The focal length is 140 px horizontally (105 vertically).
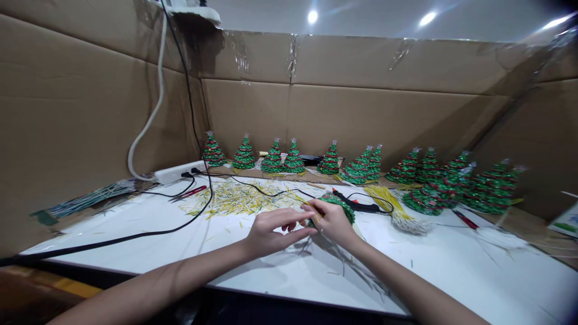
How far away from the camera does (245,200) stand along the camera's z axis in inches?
16.09

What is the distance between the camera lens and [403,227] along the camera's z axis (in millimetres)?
331

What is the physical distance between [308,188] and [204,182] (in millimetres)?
372

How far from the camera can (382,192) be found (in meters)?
0.475

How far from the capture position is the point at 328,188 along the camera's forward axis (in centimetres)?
51.5

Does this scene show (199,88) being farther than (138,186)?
Yes

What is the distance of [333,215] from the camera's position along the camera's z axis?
247 mm

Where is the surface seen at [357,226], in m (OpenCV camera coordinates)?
(0.169, 0.203, 0.344)

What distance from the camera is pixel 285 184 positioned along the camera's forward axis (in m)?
0.528

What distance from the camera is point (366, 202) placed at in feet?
1.485

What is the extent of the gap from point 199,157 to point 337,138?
62.2 cm

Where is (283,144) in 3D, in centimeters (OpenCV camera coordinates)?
(-1.7, -11.6, 66.1)

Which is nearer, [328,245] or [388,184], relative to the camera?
[328,245]

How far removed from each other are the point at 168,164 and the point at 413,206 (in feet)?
2.679

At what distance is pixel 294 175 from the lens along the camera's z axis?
1.931ft

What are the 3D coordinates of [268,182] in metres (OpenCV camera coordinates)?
(-0.073, 0.094, 0.536)

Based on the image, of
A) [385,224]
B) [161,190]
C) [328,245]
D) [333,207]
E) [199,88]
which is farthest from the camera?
[199,88]

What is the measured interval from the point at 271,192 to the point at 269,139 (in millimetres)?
341

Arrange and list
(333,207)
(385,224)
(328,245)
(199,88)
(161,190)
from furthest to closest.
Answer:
1. (199,88)
2. (161,190)
3. (385,224)
4. (328,245)
5. (333,207)

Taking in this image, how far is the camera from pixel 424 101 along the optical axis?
0.520 m

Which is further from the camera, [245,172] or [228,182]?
[245,172]

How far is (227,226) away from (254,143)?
19.02 inches

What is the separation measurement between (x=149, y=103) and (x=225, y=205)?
0.432 meters
